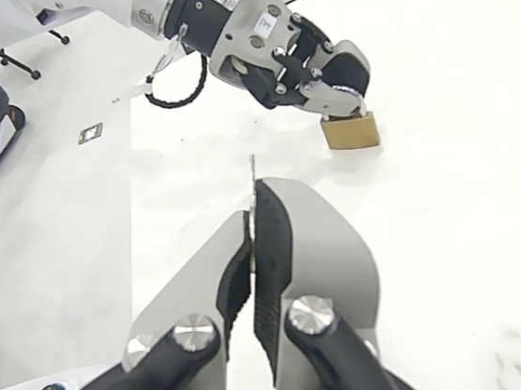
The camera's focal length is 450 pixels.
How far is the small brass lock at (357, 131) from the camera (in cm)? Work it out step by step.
True size ≈ 4.3 cm
Edges: (325, 137), (377, 128)
Size in the image = √((377 - 325)² + (137 - 128)²) = 53 px
Depth = focal length × true size / size in the image = 450 × 4.3 / 53 = 36.5 cm
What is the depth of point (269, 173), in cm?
41.3
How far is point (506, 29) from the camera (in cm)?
40.8
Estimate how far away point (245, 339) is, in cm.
30.8
